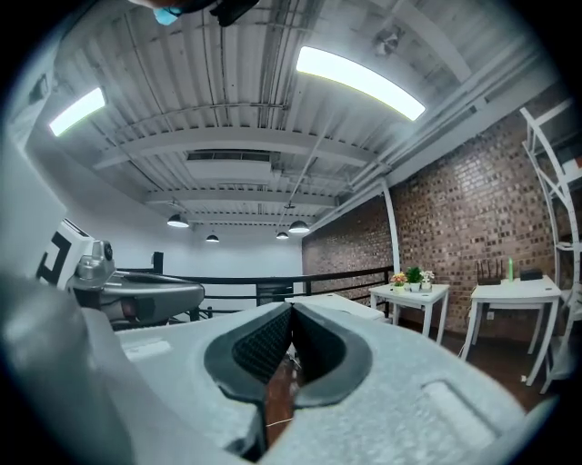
Operator: Which of the two, the spot at x=234, y=244 or the spot at x=334, y=192, is further from the camera?
Robot: It's the spot at x=234, y=244.
Operator: Give the depth of the spot at x=416, y=188 relative to the camera.
Robot: I'd say 5.3 ft.
Operator: When you look at this picture and think about how far things are from the camera, which would you say is nearer, the spot at x=175, y=154 or the spot at x=236, y=265?
Robot: Should be the spot at x=175, y=154.
Operator: From where this photo was taken, how far away is the spot at x=367, y=137?
Robot: It's about 5.7 ft away.
